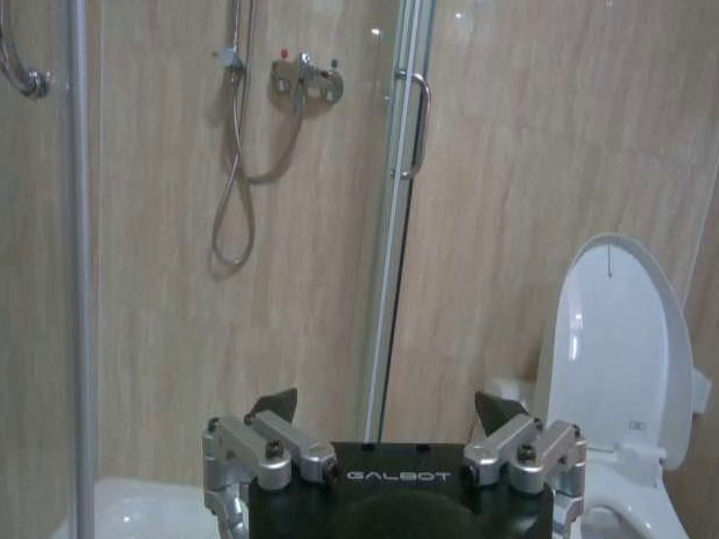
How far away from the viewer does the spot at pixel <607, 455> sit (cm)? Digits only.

97.1

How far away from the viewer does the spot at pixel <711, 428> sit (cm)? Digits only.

113.1

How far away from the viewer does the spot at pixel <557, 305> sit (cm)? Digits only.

92.8

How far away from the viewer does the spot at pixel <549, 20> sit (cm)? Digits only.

114.3

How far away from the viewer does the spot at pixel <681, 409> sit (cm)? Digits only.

94.6

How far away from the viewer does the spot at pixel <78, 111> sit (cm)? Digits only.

45.8

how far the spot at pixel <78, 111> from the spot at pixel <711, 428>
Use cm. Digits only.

165.3

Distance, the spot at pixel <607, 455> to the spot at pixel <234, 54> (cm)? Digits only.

125.2

